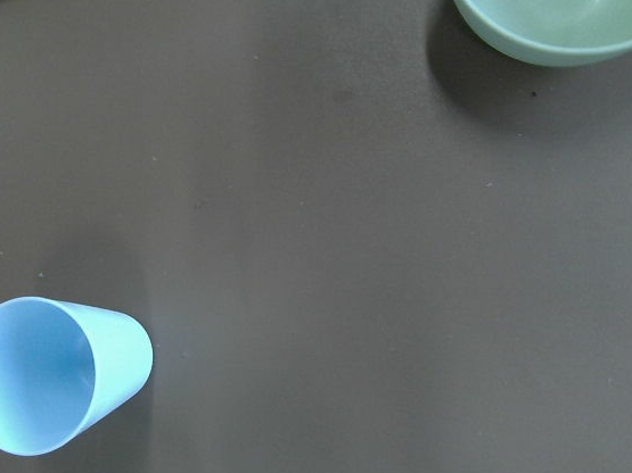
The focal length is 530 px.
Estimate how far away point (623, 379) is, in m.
0.285
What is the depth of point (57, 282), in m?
0.348
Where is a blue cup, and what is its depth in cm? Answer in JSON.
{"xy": [48, 367], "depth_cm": 31.7}
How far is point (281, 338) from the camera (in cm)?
31.9
